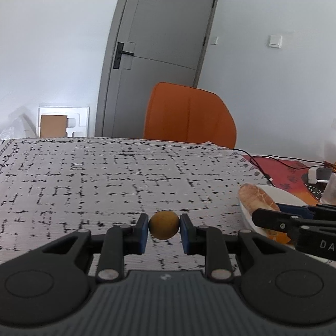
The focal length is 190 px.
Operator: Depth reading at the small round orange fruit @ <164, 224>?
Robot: That's 13.1 cm.
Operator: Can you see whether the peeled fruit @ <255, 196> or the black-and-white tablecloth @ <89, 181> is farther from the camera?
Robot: The black-and-white tablecloth sits farther back.
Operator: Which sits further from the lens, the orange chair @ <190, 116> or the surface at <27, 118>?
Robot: It's the surface at <27, 118>.
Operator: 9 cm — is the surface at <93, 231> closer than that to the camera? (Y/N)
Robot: N.
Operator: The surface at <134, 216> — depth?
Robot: The surface at <134, 216> sits about 26.3 cm away.
